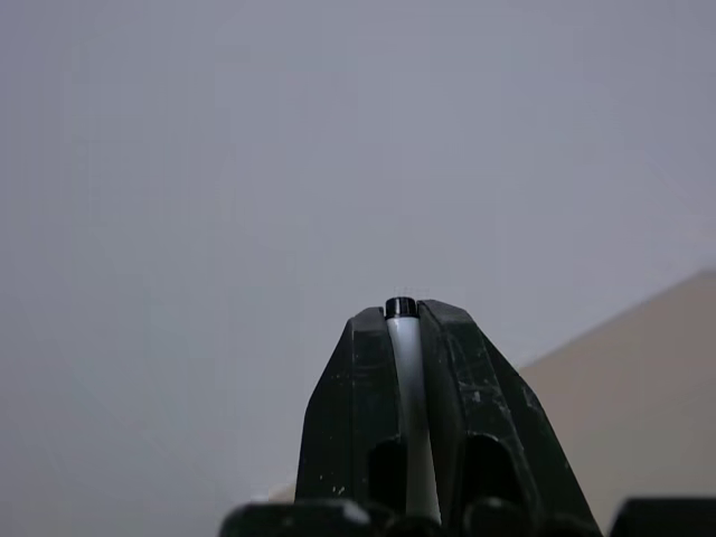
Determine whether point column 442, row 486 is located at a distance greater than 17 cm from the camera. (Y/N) N
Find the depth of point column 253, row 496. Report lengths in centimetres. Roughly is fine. Somewhere near 69 cm.
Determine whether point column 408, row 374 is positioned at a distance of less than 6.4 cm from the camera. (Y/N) N
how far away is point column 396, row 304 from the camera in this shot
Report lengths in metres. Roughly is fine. Roughly 0.09 m.
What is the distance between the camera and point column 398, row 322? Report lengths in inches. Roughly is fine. About 4 in.
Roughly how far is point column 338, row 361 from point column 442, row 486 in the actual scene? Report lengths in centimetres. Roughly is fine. They're about 3 cm apart.
